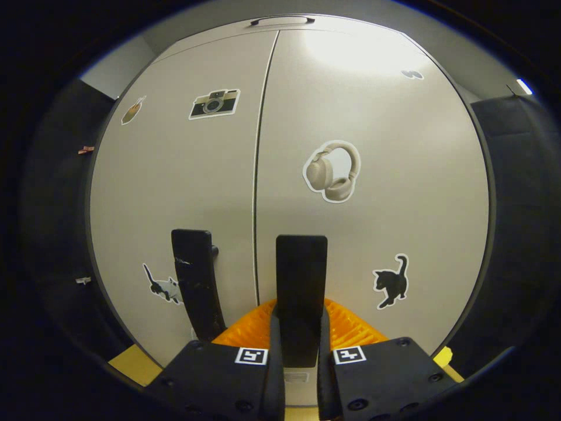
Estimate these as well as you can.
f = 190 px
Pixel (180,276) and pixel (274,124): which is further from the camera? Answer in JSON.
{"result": "pixel (274,124)"}

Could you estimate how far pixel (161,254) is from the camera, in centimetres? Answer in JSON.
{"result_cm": 14.8}

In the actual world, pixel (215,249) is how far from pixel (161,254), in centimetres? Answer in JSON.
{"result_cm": 6.5}

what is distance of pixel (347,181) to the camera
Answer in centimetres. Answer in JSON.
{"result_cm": 13.1}

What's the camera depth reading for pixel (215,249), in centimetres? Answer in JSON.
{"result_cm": 13.7}

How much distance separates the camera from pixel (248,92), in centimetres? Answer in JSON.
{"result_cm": 14.4}

